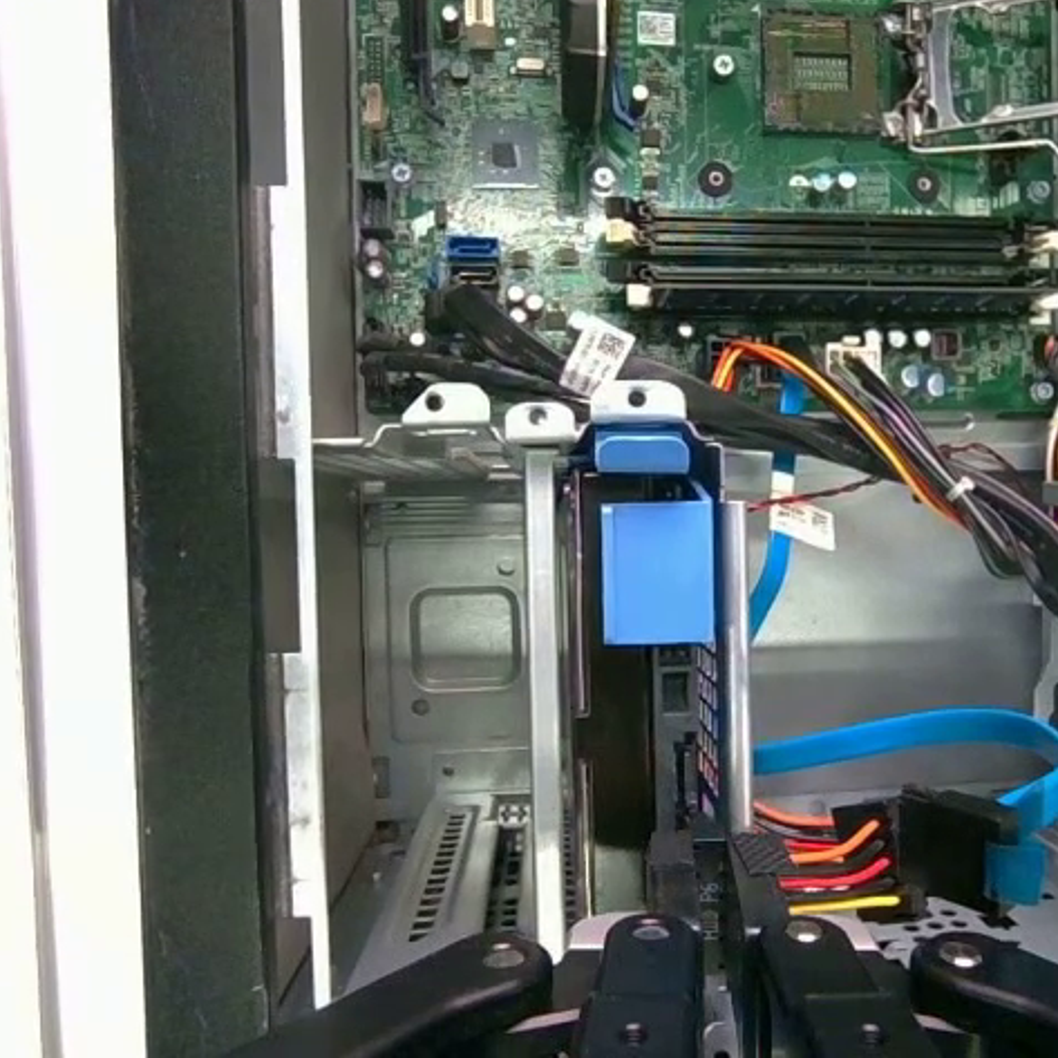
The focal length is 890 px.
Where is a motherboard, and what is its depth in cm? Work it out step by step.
Pixel: (663, 162)
Opposite edges: (356, 200), (1052, 200)
Apparent size = 1052 - 356 = 696 px
True size ~ 24.4 cm
Depth = focal length * true size / apparent size = 890 * 24.4 / 696 = 31.2 cm
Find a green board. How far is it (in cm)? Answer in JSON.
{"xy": [707, 117], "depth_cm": 30.6}
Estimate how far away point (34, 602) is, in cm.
30.1
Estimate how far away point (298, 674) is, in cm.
14.7
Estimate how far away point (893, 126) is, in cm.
31.2
